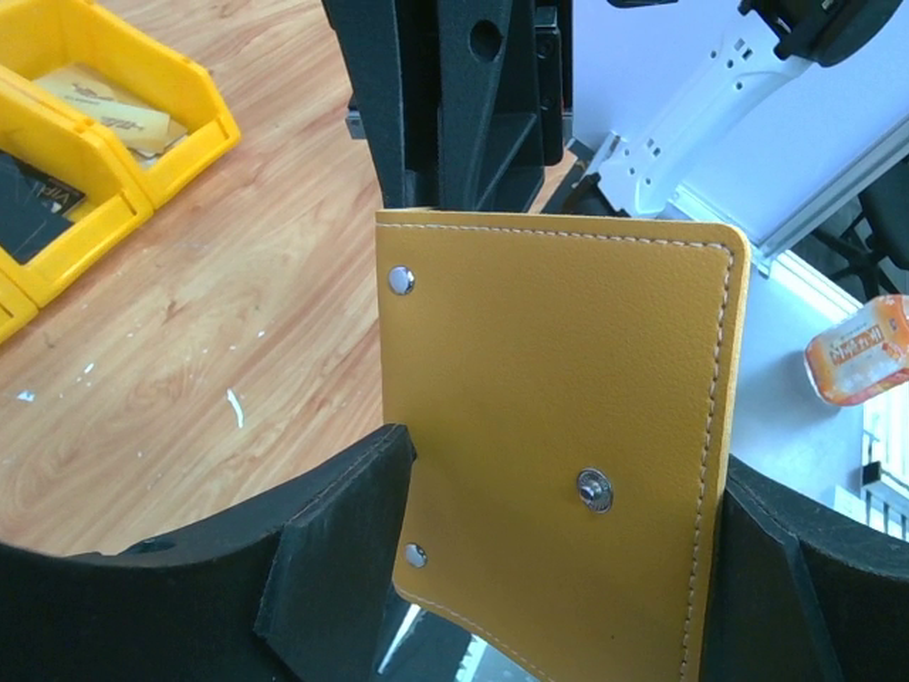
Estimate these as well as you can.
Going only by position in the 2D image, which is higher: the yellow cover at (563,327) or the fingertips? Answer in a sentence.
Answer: The yellow cover at (563,327) is higher in the 2D image.
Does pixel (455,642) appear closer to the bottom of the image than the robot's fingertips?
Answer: Yes.
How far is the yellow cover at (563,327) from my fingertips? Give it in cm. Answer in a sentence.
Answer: Distance from the claw tips to the yellow cover at (563,327) is estimated at 4.2 cm.
